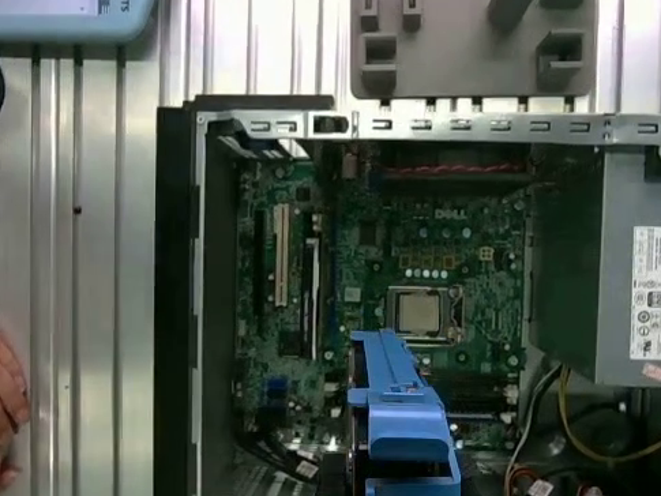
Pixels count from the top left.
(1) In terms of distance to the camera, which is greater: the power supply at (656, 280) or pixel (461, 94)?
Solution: Pixel (461, 94)
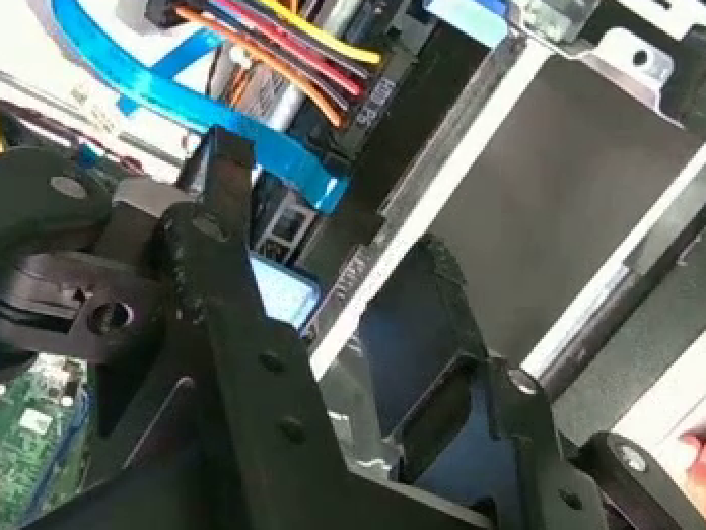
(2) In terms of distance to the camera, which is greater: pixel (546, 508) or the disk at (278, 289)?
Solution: The disk at (278, 289)
